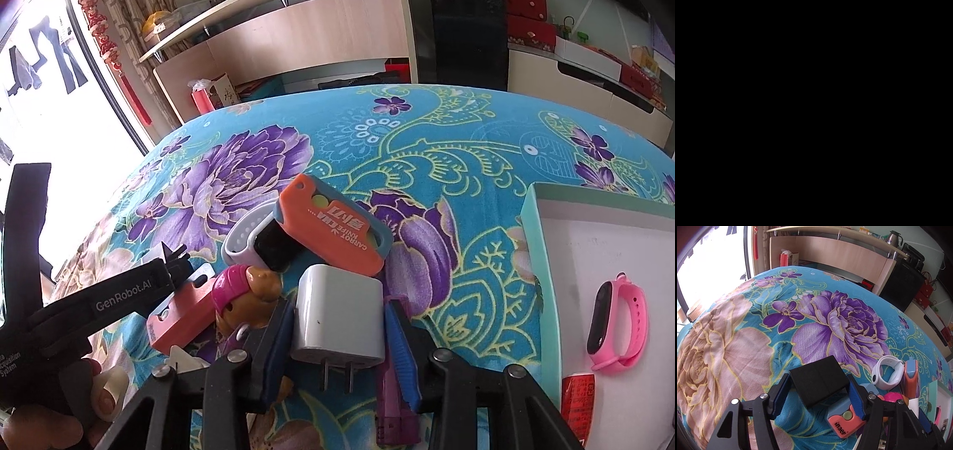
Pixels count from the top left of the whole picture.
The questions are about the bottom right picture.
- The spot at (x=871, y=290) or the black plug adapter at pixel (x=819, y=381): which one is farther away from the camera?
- The spot at (x=871, y=290)
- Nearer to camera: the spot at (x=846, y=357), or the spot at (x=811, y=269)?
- The spot at (x=846, y=357)
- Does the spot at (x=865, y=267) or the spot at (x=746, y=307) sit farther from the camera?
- The spot at (x=865, y=267)
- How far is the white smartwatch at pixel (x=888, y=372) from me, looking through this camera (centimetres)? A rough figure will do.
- ~14 cm
